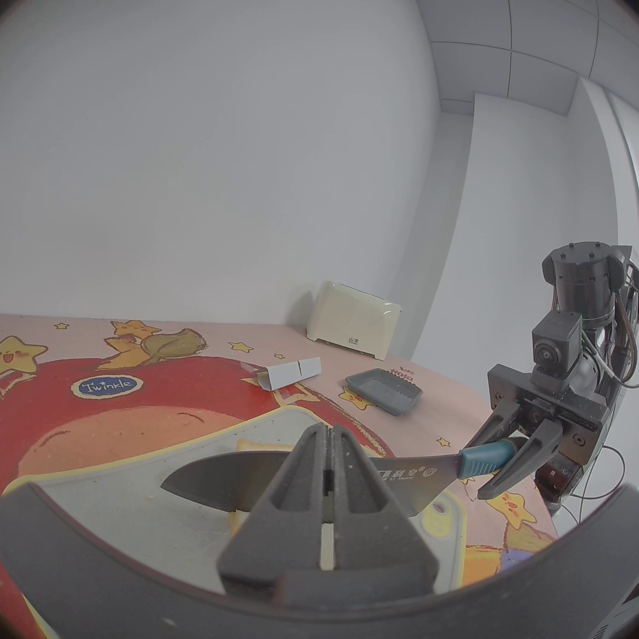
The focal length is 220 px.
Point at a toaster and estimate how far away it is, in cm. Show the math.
Pixel: (350, 318)
Endpoints: (313, 307), (392, 334)
Span in the image = sqrt((392 - 313)**2 + (334 - 307)**2) = 83 px
Real span ~ 23.1 cm
Distance from the camera = focal length * real span / span in the image = 220 * 23.1 / 83 = 61.2 cm
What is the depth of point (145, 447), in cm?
10.9
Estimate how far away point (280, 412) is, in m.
0.212
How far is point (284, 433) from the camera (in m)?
0.184
